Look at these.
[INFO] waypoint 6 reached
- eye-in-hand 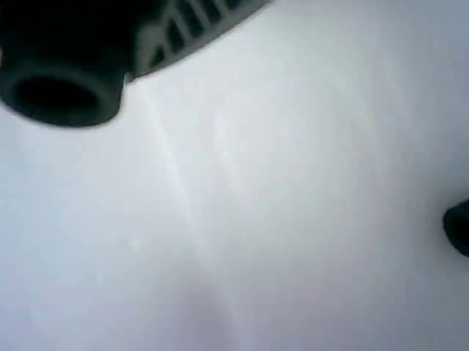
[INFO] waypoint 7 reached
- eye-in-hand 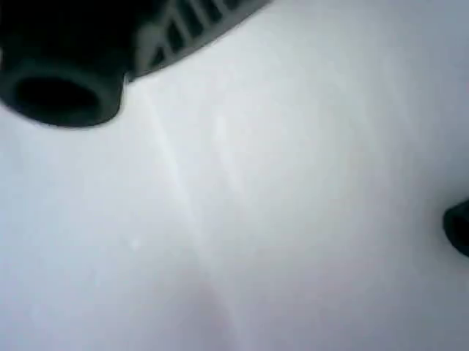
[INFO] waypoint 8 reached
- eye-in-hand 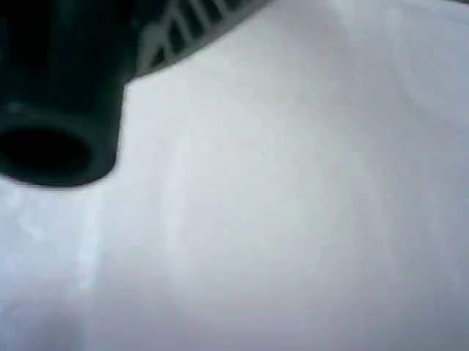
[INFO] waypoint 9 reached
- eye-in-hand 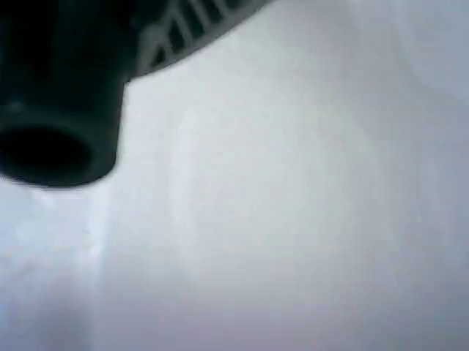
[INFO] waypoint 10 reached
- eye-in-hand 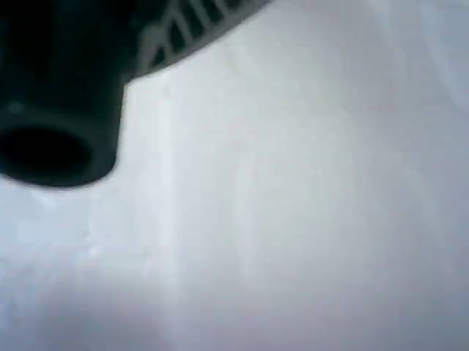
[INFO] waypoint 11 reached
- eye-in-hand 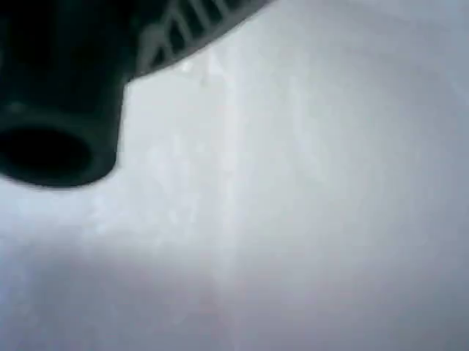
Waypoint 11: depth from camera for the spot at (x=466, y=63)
145 mm
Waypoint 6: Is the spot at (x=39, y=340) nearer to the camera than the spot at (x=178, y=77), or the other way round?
the spot at (x=178, y=77)
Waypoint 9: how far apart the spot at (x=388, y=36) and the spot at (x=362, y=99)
30 mm
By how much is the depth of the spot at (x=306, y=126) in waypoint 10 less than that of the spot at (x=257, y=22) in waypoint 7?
34 mm
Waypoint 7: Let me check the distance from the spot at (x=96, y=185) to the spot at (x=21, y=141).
60 mm
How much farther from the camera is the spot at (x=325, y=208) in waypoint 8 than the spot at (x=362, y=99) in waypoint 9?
38 mm
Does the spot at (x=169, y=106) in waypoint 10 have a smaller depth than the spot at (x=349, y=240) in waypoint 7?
yes
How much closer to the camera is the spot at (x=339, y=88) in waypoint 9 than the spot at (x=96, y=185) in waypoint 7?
76 mm
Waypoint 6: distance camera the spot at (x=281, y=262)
241 mm
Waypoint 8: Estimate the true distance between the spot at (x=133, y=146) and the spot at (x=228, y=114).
59 mm
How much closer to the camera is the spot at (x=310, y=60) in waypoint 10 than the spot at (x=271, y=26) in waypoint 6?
49 mm
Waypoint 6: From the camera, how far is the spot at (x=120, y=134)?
230 mm
